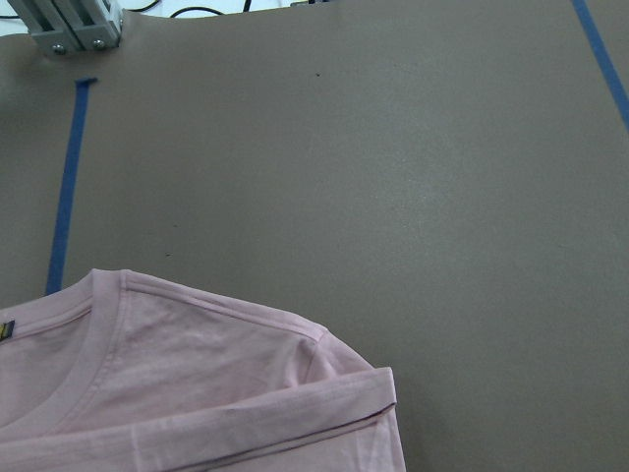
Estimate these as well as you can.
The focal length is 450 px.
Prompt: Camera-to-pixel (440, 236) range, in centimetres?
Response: It's about 29 cm away.

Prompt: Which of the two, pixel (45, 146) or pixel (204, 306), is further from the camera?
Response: Looks like pixel (45, 146).

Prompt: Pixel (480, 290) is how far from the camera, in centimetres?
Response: Its depth is about 28 cm.

